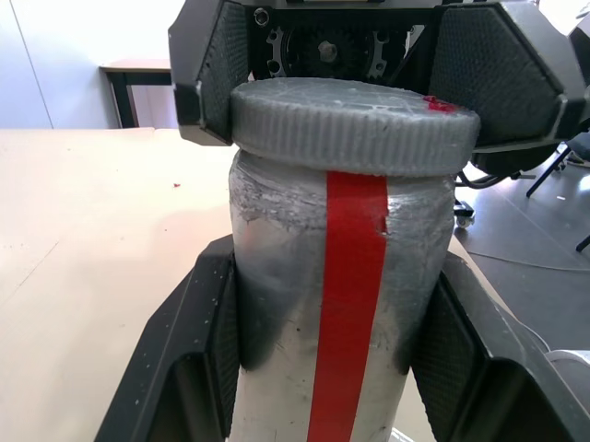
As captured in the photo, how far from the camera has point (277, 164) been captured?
61 mm

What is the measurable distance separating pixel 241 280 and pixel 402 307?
31mm

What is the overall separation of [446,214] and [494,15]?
0.039 m

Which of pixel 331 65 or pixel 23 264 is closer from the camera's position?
pixel 331 65

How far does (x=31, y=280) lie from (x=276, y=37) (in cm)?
30.2

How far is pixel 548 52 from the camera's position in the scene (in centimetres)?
6.0

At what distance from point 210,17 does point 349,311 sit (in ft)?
0.194

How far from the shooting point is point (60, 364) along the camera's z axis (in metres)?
0.227

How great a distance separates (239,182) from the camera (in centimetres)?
6.5

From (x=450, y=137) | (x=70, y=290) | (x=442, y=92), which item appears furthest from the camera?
(x=70, y=290)

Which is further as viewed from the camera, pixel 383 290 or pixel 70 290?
pixel 70 290

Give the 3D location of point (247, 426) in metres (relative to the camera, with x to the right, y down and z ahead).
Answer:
(-0.012, 0.051, 0.089)

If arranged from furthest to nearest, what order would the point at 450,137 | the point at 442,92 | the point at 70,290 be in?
the point at 70,290 > the point at 442,92 > the point at 450,137

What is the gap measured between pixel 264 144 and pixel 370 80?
0.069 m

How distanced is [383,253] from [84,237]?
1.201 feet

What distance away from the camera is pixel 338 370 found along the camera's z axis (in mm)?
71

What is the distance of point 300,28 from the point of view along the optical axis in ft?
0.357

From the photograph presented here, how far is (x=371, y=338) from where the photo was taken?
6.8 centimetres

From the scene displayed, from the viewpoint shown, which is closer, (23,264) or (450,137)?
(450,137)

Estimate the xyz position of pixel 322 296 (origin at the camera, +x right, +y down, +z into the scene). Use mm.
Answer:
(5, 13, 63)

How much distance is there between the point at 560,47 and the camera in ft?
0.200

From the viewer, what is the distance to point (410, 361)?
81 mm

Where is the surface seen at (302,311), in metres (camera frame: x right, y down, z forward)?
(0.001, 0.016, 0.066)
